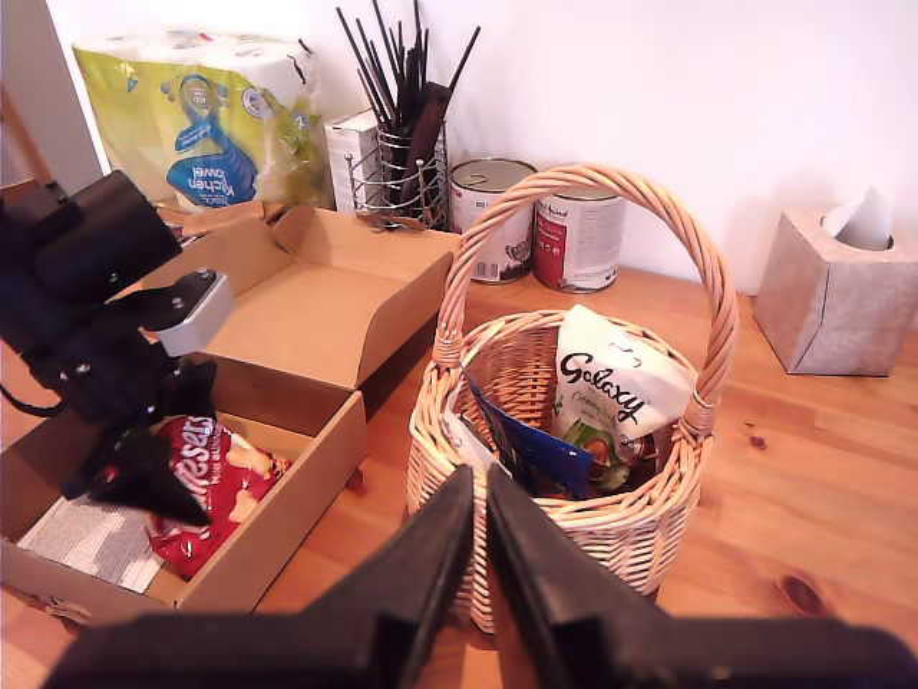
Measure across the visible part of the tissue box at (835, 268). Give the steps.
Physical size: about 16.1 cm
Edges: (835, 208), (835, 375)
Size in the image = 375 - 208 = 167 px
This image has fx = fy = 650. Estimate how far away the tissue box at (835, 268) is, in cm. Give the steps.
Distance = focal length * physical size / size in the image = 650 * 16.1 / 167 = 62.7 cm
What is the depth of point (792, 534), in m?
0.48
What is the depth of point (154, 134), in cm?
86.9
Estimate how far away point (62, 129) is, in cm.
111.8
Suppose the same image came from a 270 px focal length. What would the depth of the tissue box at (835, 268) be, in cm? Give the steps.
Distance = focal length * physical size / size in the image = 270 * 16.1 / 167 = 26.0 cm
